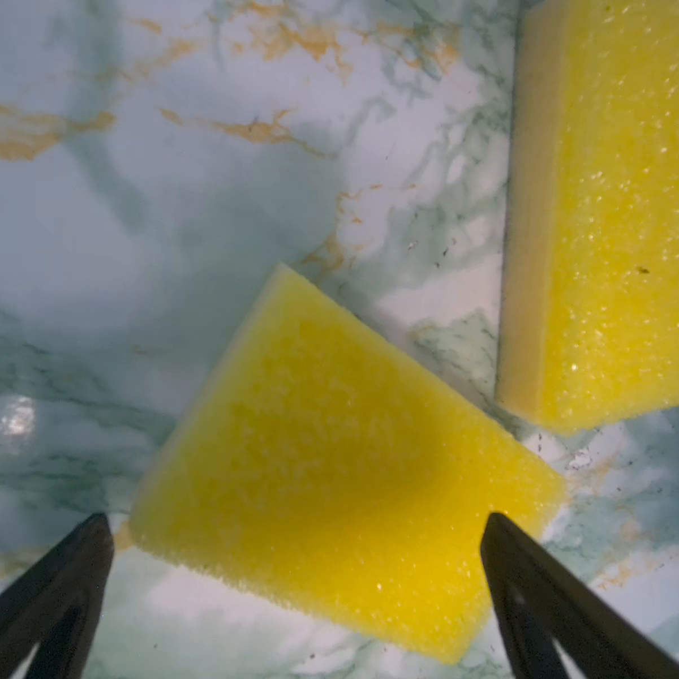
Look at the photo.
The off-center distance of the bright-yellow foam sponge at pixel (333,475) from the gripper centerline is 1.0 cm right.
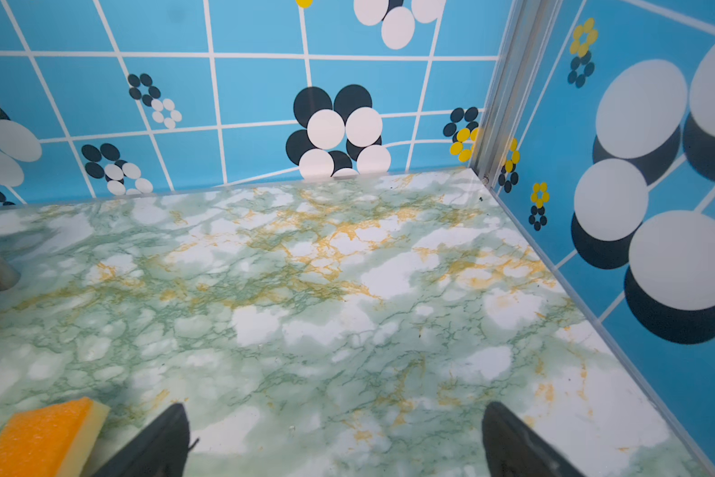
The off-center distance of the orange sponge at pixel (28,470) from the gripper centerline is 18.3 cm left.
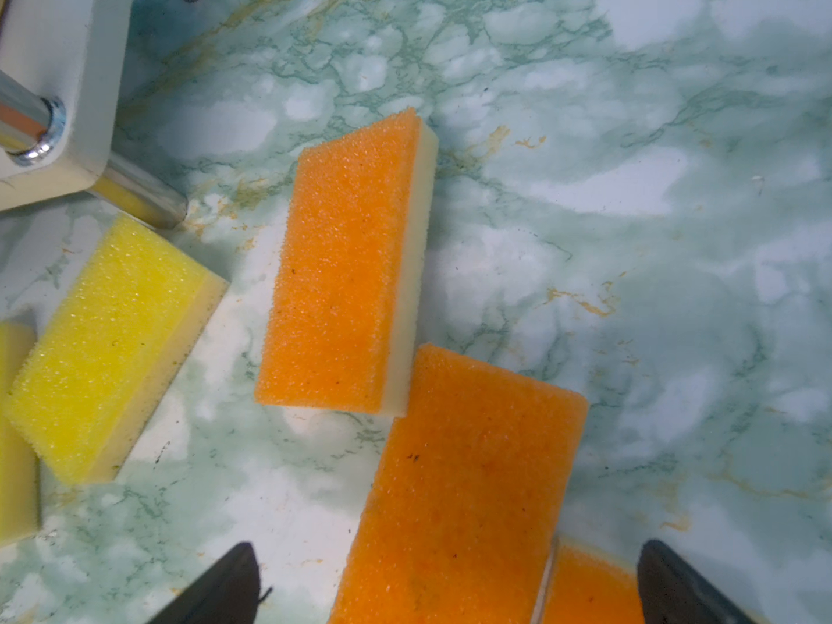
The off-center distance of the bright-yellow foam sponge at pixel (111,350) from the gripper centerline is 16.3 cm left.
